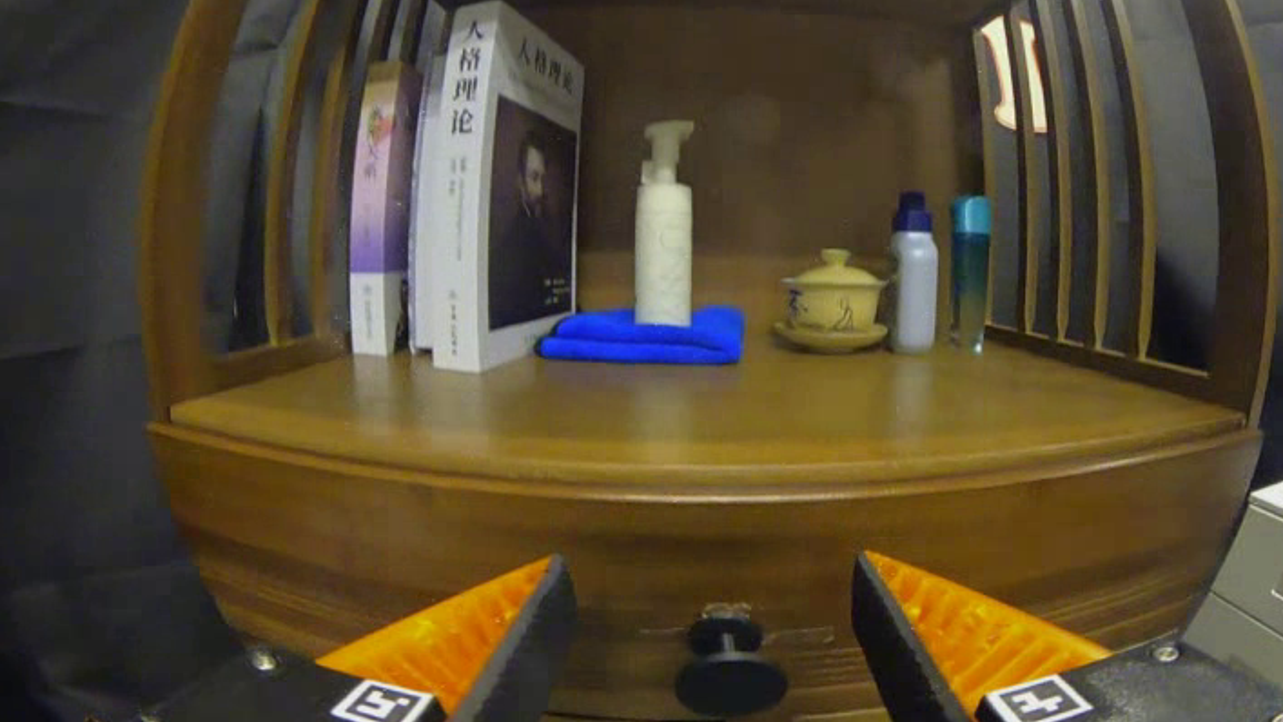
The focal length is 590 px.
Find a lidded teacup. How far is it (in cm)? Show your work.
Pixel: (833, 300)
Edges: (786, 301), (882, 301)
Size in the image = 882 − 786 = 96 px
True size ≈ 7.2 cm
Depth = focal length × true size / size in the image = 590 × 7.2 / 96 = 44.2 cm
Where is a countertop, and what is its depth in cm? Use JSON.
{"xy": [694, 410], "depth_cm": 28.1}
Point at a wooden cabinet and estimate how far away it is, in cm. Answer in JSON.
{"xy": [712, 526], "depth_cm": 18.9}
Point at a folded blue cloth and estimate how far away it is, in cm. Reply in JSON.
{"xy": [643, 336], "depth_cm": 40.3}
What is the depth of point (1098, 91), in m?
0.336
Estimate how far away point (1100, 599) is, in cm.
20.1
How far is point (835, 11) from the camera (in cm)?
50.8
